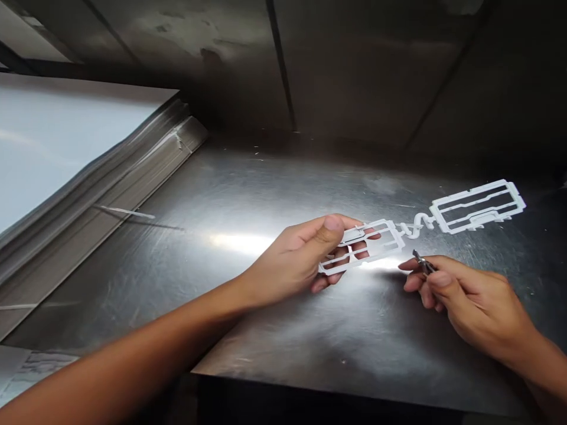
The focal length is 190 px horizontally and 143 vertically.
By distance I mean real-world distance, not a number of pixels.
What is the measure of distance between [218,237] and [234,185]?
0.412 ft

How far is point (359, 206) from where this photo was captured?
0.308 meters

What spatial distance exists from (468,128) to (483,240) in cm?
32.0

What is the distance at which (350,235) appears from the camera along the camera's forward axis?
168 mm

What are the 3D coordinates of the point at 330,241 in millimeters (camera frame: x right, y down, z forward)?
(38, 31, 148)

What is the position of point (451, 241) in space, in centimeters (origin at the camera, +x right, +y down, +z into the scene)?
(27.1, 6.5, 24.6)

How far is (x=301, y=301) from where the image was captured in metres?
0.250

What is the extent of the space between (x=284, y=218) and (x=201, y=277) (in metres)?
0.152

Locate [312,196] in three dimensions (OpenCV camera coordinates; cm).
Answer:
(5.2, -3.9, 33.6)

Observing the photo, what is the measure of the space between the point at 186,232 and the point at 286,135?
1.059 feet

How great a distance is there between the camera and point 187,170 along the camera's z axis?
0.425 m

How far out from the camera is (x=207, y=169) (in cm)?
41.4

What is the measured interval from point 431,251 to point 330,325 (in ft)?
0.660

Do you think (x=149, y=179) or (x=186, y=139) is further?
(x=186, y=139)

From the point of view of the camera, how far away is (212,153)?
43.7 centimetres

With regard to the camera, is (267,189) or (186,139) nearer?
(267,189)

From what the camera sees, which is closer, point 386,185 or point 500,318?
point 500,318

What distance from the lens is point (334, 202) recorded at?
0.321m

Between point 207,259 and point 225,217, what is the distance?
0.087m

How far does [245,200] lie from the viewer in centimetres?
35.5

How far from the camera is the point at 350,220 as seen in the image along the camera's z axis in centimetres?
17.0
